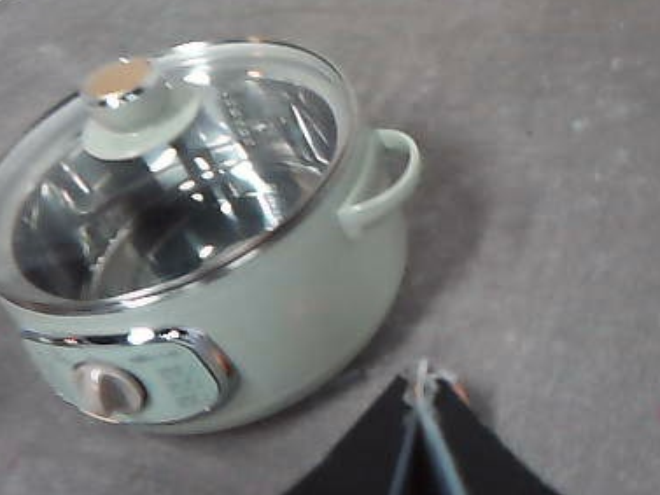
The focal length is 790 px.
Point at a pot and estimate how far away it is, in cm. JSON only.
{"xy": [230, 287], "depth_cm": 39.2}
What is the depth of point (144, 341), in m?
0.390
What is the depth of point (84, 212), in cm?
52.4
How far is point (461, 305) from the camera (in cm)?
52.2
